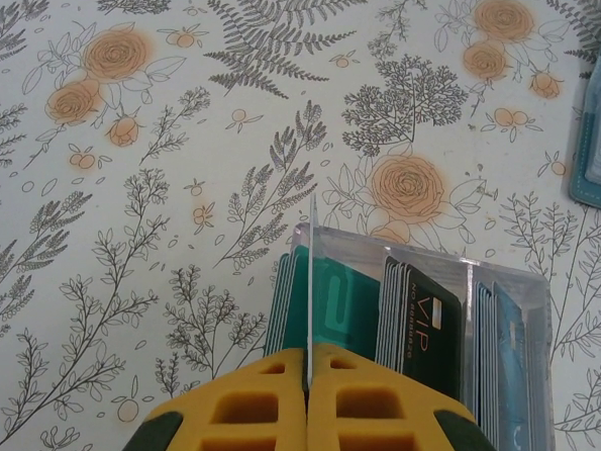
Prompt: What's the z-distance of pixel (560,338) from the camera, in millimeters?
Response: 191 millimeters

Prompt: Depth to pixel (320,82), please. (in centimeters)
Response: 24 centimeters

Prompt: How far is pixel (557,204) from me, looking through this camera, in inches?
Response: 8 inches

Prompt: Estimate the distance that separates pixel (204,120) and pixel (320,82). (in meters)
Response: 0.07 meters

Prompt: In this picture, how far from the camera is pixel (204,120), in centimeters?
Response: 23 centimeters

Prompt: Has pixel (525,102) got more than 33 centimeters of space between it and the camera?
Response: No

